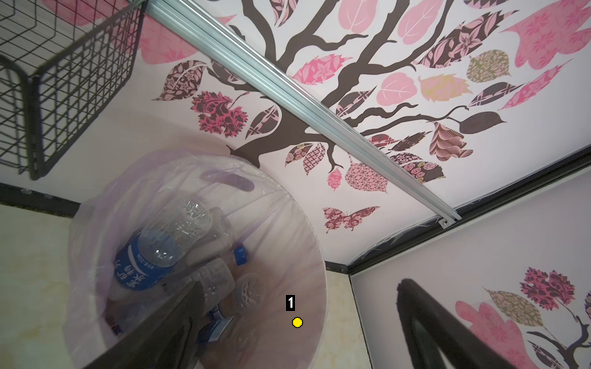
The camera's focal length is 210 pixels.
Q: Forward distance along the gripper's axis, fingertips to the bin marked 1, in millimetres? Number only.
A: 105
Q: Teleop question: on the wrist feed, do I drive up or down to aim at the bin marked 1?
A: down
